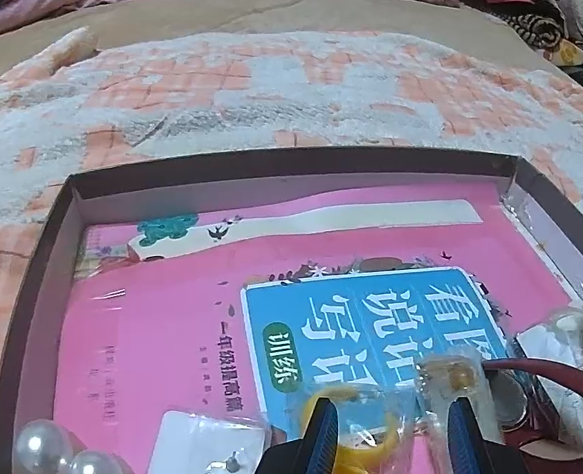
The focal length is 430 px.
line length the point at (419, 222) to the point at (120, 243) (cm):
18.2
depth reading for the point at (75, 282) (cm):
21.1
nearer the camera, the point at (211, 461) or the point at (541, 183):
point at (211, 461)
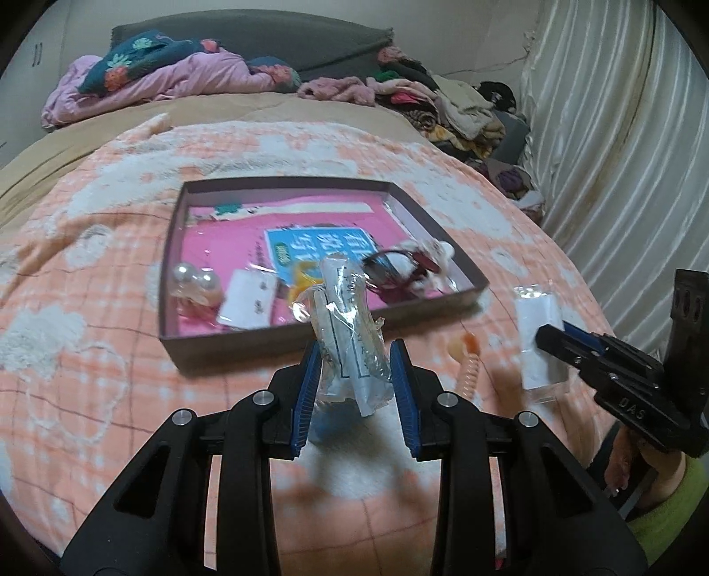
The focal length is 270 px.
line length the point at (244, 342) to the point at (153, 413) (cm):
8.8
depth reading for the point at (273, 313) (cm):
21.5
nearer the camera, the point at (153, 413) or the point at (551, 273):
point at (153, 413)
